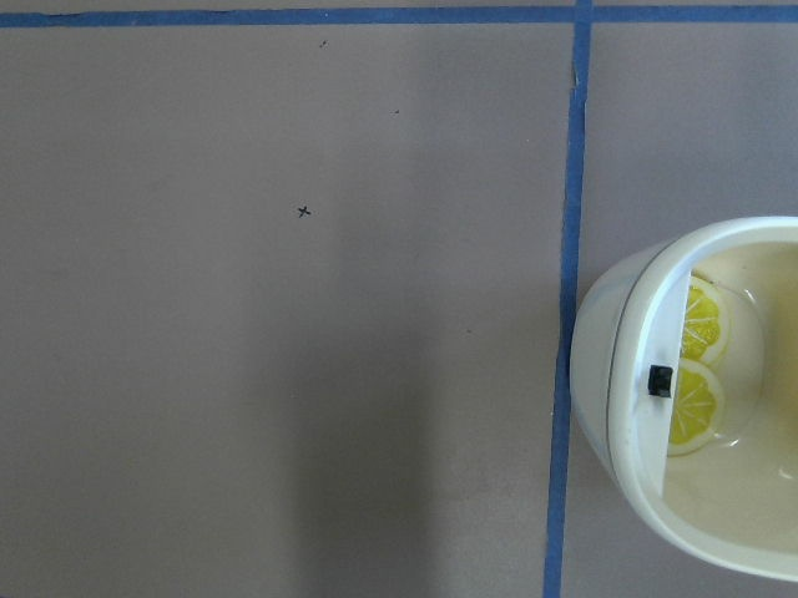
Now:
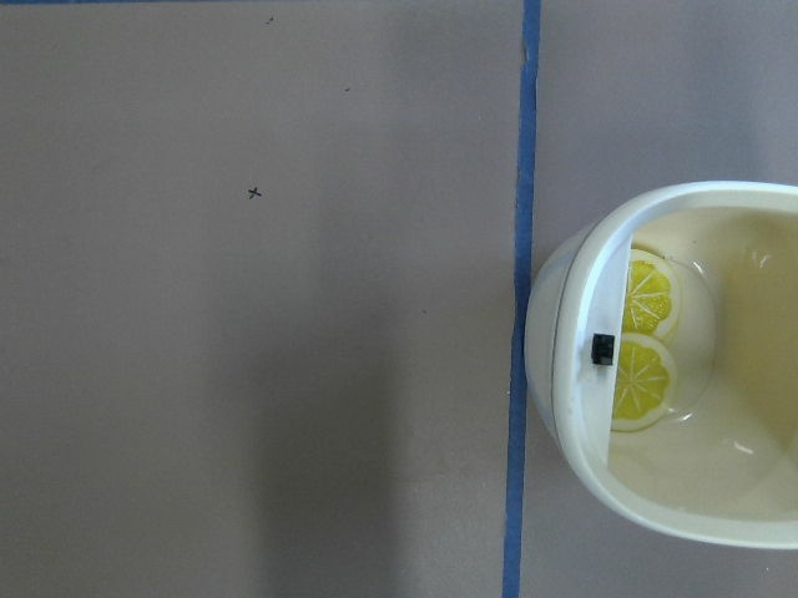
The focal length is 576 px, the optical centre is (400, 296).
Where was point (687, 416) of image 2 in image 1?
[734, 442]
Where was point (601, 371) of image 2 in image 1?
[658, 403]
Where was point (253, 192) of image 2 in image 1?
[303, 211]
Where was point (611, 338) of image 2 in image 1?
[669, 370]
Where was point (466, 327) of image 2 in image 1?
[511, 347]
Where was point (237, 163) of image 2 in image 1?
[288, 182]
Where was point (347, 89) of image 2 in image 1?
[397, 110]
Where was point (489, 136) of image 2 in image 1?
[537, 158]
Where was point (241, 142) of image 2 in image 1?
[292, 161]
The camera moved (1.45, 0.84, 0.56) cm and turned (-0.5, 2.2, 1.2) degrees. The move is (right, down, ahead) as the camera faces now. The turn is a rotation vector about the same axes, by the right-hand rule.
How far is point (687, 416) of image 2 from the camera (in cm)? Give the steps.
Match in image 1: (734, 442)
Lens distortion: small
Corrected for the turn = (734, 442) rotated by (0.5, -2.2, -1.2) degrees = (707, 427)
Shift in x = 707 − 687 = 20 px
Pixels from centre = 707 − 400 = 307 px
Depth = (focal length × move right − pixels from centre × move ahead) ÷ shift = (576 × 1.45 − 307 × 0.56) ÷ 20 = (835.2 − 171.92) ÷ 20 = 663.28 ÷ 20 = 33.2 cm
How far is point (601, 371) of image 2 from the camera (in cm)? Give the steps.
Match in image 1: (658, 403)
Lens distortion: small
Corrected for the turn = (658, 403) rotated by (0.5, -2.2, -1.2) degrees = (634, 391)
Shift in x = 634 − 601 = 33 px
Pixels from centre = 634 − 400 = 234 px
Depth = (focal length × move right − pixels from centre × move ahead) ÷ shift = (576 × 1.45 − 234 × 0.56) ÷ 33 = (835.2 − 131.04) ÷ 33 = 704.16 ÷ 33 = 21.3 cm
